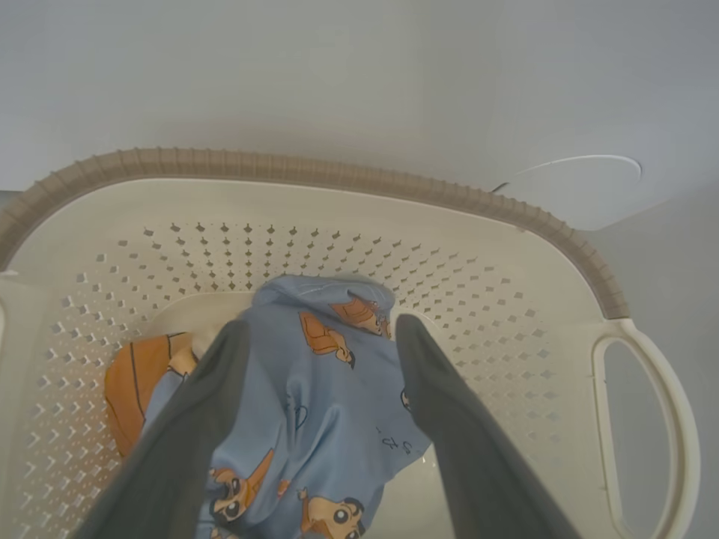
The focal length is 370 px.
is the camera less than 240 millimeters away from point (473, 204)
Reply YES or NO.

YES

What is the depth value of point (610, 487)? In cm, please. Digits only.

19.1

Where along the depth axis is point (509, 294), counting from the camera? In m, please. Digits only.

0.233

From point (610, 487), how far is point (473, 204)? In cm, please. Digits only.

16.1

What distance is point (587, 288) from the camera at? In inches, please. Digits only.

7.8

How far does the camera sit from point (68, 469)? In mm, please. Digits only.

156

